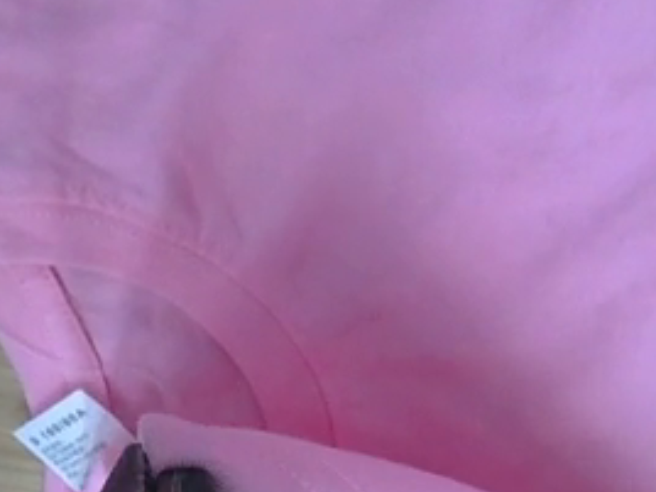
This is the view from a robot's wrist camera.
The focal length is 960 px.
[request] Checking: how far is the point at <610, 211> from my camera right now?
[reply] ~22.3 centimetres
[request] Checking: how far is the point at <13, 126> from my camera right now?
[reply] ~22.0 centimetres
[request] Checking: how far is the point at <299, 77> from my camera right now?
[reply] ~21.2 centimetres
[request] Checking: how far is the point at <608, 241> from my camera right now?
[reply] ~22.7 centimetres
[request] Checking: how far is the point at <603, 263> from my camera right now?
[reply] ~23.0 centimetres
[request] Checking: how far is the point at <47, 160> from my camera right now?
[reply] ~22.4 centimetres
